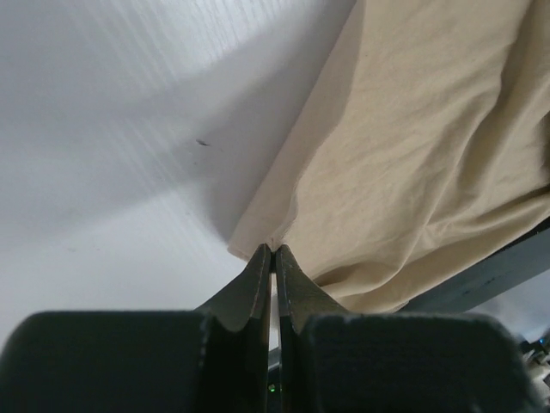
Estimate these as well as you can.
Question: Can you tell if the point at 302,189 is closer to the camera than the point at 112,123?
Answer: no

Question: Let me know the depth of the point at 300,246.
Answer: 26.8 cm

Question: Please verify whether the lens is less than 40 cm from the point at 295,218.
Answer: yes

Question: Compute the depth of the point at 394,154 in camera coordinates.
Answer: 23.7 cm

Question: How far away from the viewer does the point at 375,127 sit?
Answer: 21.7 cm

